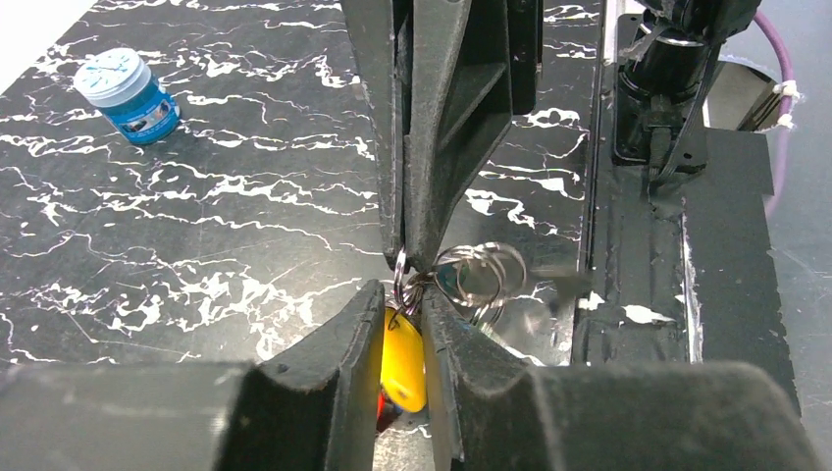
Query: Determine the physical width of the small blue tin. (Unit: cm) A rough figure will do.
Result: I'd estimate 6 cm.
